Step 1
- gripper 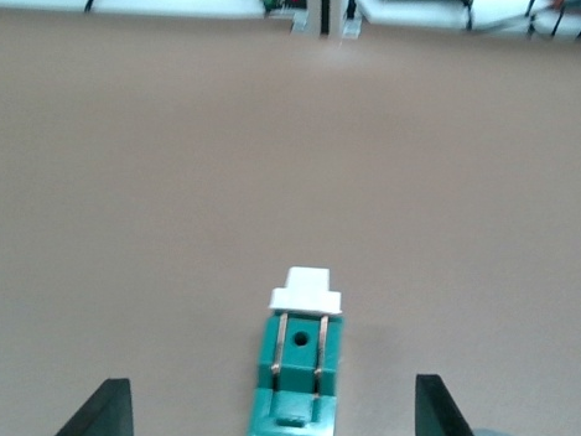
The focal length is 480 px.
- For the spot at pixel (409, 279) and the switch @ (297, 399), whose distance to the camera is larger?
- The spot at pixel (409, 279)
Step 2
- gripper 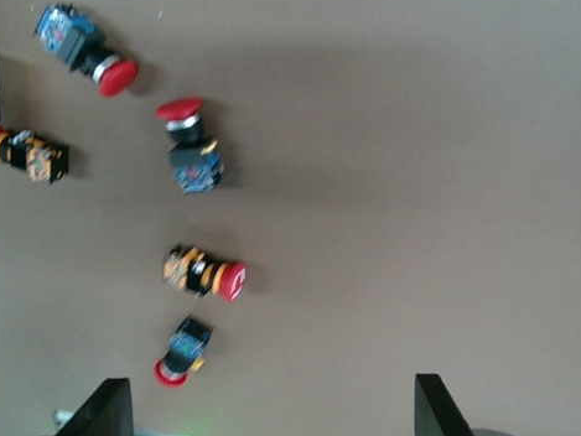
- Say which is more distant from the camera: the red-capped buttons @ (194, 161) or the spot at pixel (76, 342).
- The spot at pixel (76, 342)
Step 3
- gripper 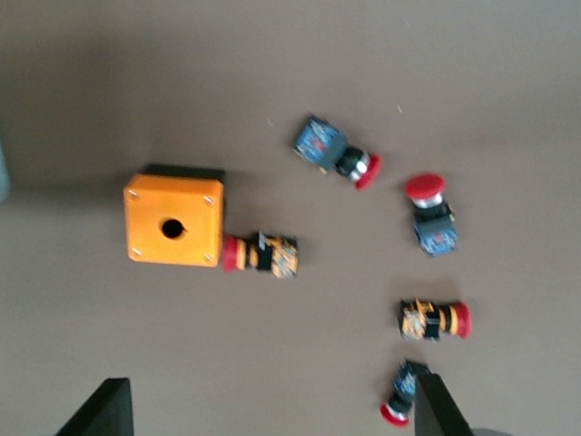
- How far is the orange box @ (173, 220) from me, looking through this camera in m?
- Around 0.431 m
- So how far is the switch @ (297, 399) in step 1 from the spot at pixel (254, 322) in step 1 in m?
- Around 0.076 m
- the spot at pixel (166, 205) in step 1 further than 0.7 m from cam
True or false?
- False
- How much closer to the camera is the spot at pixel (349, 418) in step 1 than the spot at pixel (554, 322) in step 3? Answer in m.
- 0.280 m
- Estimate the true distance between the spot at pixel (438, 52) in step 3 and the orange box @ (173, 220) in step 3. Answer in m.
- Around 0.276 m
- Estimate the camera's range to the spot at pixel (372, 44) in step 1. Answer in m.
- Around 0.520 m
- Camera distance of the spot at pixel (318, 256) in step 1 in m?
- Around 0.341 m
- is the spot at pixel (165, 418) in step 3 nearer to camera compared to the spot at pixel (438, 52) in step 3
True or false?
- False
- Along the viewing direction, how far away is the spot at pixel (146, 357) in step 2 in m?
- Around 0.580 m
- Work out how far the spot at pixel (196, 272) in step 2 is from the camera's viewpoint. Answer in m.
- Around 0.468 m
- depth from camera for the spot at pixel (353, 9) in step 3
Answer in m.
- Around 0.395 m
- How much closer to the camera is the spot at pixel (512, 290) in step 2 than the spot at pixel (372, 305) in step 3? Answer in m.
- 0.109 m
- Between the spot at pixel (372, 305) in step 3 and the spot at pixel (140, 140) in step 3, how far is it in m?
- Around 0.300 m
